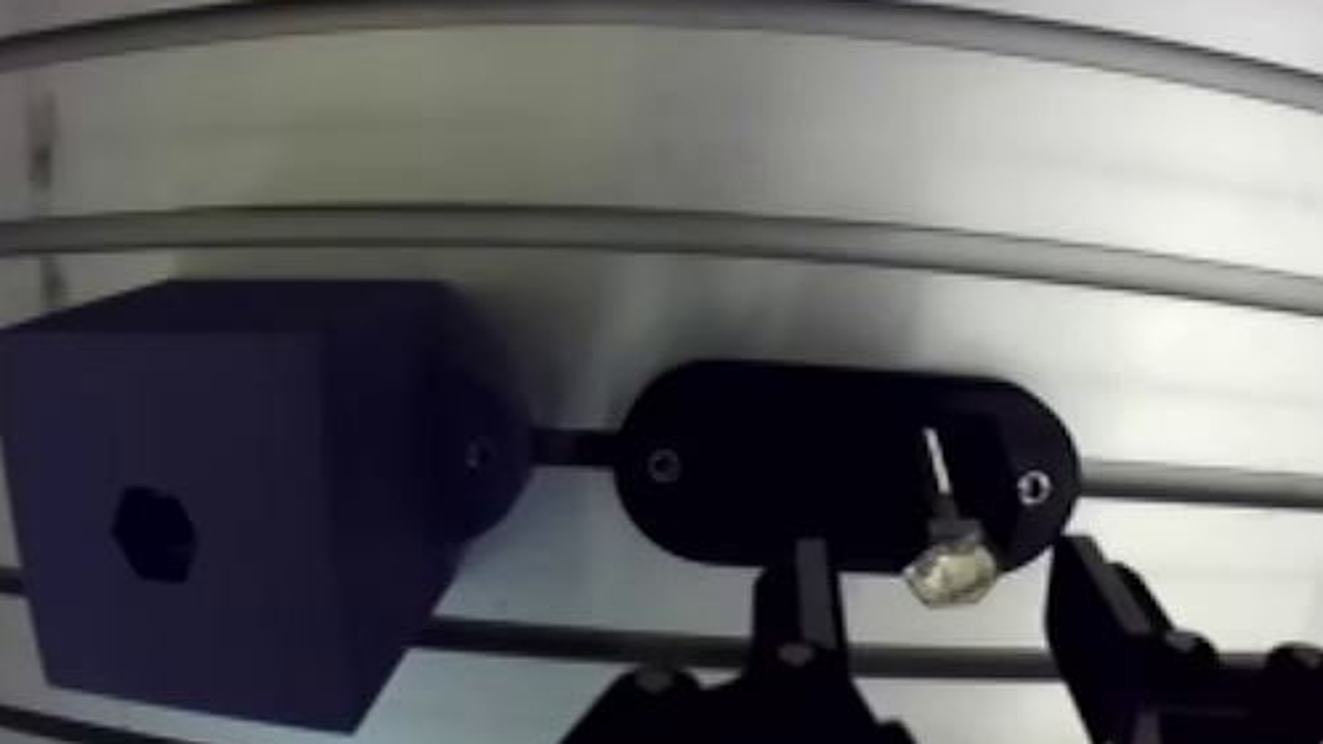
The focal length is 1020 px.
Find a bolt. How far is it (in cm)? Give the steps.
Position in the image: (944, 559)
Endpoints: (911, 594), (992, 554)
Size in pixels = √((992 − 911)² + (594 − 554)²) = 90 px
True size ≈ 1.7 cm
Depth = focal length × true size / size in pixels = 1020 × 1.7 / 90 = 19.3 cm
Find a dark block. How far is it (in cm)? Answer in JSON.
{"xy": [259, 394], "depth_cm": 15.4}
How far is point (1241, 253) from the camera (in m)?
0.218
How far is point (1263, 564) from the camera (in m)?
0.242
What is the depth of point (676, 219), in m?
0.221
